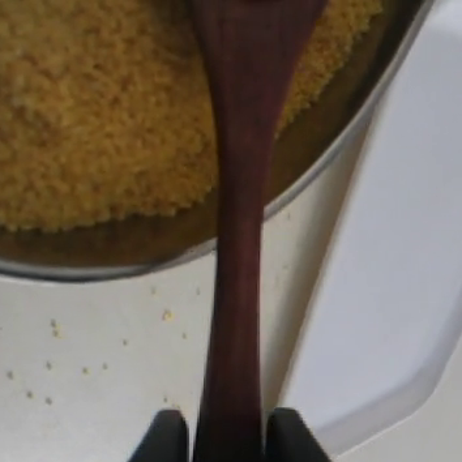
The wooden spoon: nearer than 50 mm to the end effector's fingertips?
Answer:
No
Is the metal bowl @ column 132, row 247 less than 80 mm away from the gripper tips or not?
Answer:
Yes
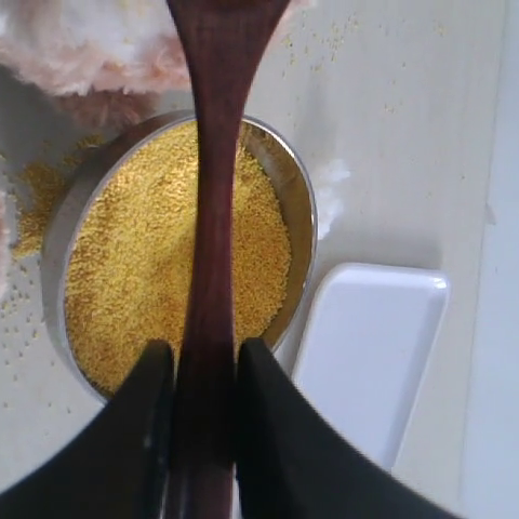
The wooden spoon: nearer than 100 mm to the end effector's fingertips?
Answer:
Yes
Is the metal bowl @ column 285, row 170 less than 80 mm away from the gripper tips or not?
Answer:
No
